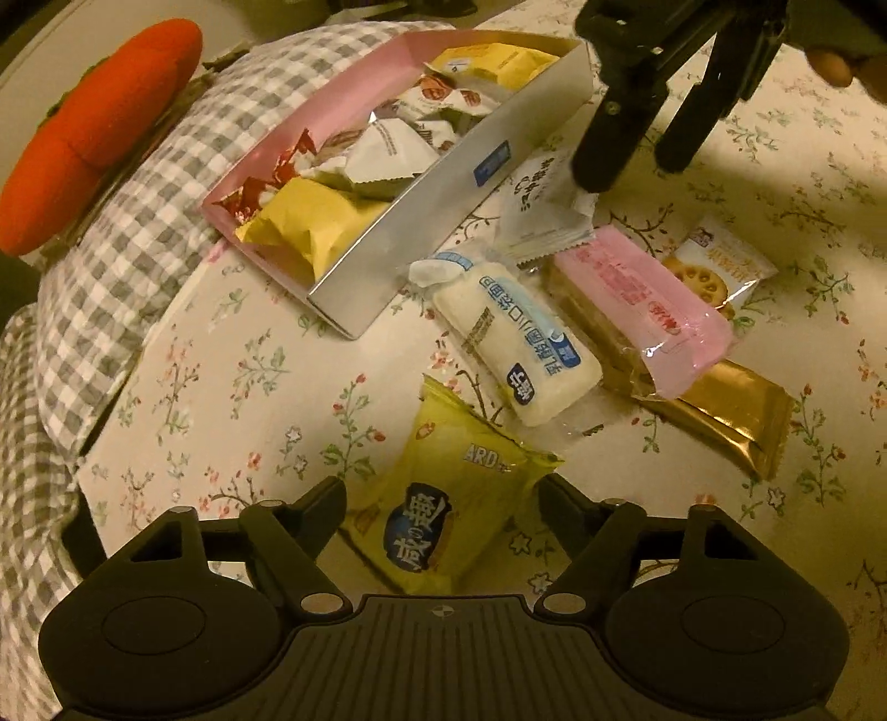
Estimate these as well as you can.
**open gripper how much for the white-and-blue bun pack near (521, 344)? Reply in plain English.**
It measures about 3.7 cm.

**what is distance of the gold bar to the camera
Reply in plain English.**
About 13.4 cm from the camera.

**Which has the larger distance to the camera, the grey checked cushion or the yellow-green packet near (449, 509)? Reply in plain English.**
The grey checked cushion is farther.

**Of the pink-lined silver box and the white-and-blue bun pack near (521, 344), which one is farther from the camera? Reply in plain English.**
That would be the pink-lined silver box.

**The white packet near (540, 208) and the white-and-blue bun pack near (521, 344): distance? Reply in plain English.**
Just about 6.8 cm.

